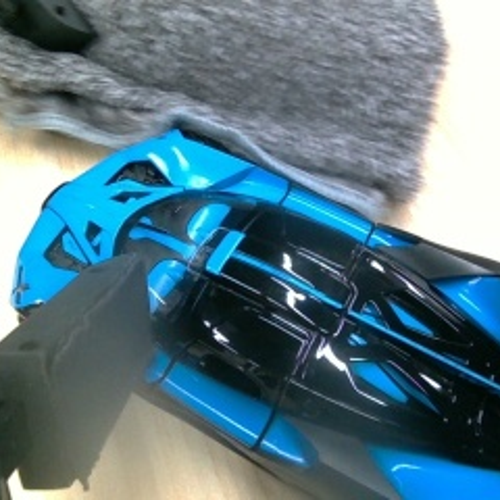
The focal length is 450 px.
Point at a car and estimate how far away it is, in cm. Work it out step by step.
Location: (332, 321)
Opposite edges: (256, 462), (360, 216)
Size in the image = √((360 − 256)² + (462 − 216)²) = 267 px
Actual size ≈ 5.8 cm
Depth = focal length × actual size / size in the image = 450 × 5.8 / 267 = 9.8 cm
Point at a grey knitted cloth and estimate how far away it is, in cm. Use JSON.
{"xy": [298, 78], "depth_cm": 13.4}
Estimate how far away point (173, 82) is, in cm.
13.7
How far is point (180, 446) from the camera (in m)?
0.11
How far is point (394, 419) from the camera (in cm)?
8.5
